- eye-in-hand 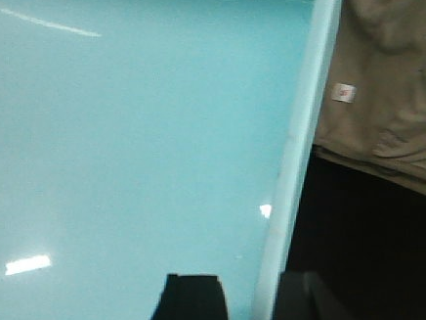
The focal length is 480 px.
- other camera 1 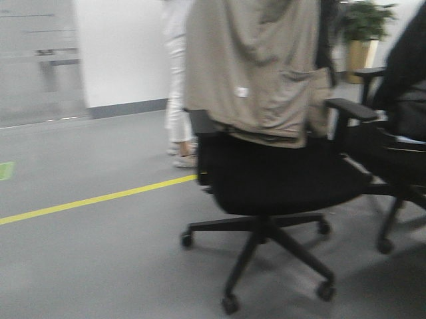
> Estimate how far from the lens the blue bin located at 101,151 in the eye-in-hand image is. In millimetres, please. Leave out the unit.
221
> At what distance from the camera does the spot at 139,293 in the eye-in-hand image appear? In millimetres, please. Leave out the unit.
203
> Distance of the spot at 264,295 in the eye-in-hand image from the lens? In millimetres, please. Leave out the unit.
105
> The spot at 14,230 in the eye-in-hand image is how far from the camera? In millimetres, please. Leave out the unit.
215
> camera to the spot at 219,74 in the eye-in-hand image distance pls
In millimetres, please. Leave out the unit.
221
